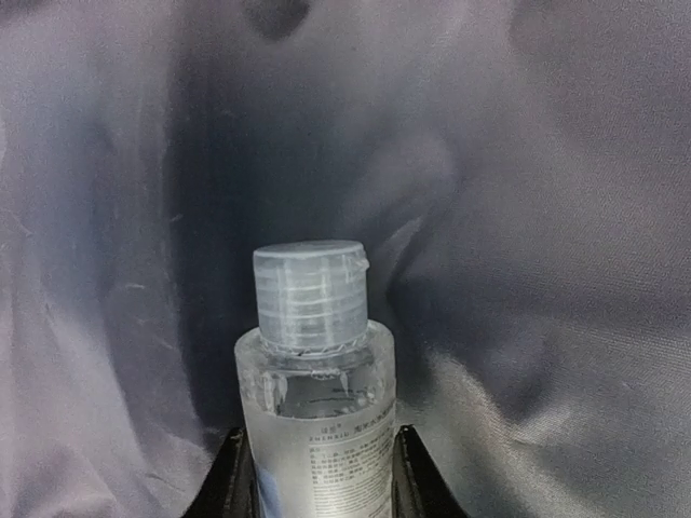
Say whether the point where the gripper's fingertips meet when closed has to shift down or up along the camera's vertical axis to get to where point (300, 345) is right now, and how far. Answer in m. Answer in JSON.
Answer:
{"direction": "up", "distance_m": 0.035}

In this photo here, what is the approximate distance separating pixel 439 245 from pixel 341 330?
34mm

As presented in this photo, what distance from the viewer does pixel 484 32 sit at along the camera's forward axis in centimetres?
7.1

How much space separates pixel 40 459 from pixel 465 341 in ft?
0.57

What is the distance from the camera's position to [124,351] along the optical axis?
0.284 feet

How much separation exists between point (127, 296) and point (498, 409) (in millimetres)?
99

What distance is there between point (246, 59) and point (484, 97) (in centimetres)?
5.6

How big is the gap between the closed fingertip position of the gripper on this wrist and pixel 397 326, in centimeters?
3.8

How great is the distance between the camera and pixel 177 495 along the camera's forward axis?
95 millimetres

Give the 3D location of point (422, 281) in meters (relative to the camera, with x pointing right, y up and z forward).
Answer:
(0.021, -0.005, 0.092)

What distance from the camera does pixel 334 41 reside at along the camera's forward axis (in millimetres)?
82

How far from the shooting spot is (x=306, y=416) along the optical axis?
70 millimetres

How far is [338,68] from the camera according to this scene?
3.29 inches

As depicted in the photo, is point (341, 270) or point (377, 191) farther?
point (377, 191)

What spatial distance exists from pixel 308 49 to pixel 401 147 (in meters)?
0.03

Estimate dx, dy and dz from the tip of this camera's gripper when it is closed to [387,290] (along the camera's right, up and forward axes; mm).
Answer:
(13, 44, 3)

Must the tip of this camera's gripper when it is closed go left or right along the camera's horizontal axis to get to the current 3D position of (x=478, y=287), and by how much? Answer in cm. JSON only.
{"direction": "right", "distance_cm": 3.5}

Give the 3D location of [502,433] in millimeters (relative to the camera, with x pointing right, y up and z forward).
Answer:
(43, -45, 84)

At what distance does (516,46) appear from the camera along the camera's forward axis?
6.9 cm

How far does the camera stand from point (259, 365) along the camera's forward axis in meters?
0.07

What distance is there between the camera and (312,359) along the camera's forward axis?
0.07 m

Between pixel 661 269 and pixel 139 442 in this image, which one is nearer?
pixel 661 269

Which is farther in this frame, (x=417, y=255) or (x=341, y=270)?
(x=417, y=255)

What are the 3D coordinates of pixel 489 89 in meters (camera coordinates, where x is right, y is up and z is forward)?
(0.035, 0.039, 0.074)

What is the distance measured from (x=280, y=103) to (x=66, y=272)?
3.06 inches
